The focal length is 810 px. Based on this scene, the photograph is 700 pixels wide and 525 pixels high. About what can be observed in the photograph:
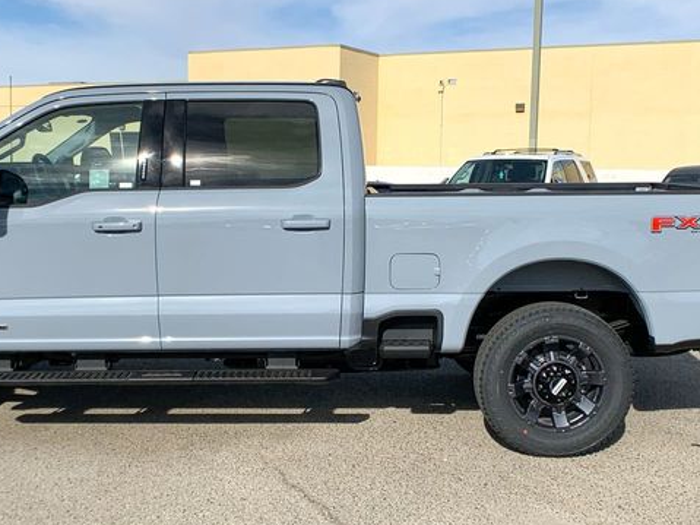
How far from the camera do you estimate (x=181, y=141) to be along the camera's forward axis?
15.9ft

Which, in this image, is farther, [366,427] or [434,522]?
[366,427]

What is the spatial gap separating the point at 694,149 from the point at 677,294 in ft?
99.3

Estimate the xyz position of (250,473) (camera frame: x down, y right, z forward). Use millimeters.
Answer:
(1188, -561, 4592)

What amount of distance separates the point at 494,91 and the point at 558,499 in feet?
106

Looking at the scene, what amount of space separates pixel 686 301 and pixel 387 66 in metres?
33.3

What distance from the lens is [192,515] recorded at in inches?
159

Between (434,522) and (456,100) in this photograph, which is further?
(456,100)

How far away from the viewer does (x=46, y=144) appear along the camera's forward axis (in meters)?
4.90

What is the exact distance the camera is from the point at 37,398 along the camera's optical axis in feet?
19.9

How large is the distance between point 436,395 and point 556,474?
1.67 metres

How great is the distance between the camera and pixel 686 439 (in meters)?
5.17

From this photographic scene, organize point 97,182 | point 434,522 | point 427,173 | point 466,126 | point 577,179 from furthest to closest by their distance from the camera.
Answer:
point 466,126
point 427,173
point 577,179
point 97,182
point 434,522

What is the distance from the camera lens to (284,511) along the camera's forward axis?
4099 mm

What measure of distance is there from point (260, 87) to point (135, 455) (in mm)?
2354

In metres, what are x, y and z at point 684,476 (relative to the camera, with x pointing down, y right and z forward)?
(1.20, 1.88, 4.56)

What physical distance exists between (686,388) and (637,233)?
2252mm

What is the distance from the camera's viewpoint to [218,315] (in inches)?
187

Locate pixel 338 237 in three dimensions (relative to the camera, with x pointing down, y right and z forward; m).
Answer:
(-0.14, -0.07, 4.69)

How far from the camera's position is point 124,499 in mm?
4242

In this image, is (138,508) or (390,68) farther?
(390,68)

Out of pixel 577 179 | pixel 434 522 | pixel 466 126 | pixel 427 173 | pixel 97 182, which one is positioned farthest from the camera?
pixel 466 126

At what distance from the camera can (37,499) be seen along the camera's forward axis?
167 inches
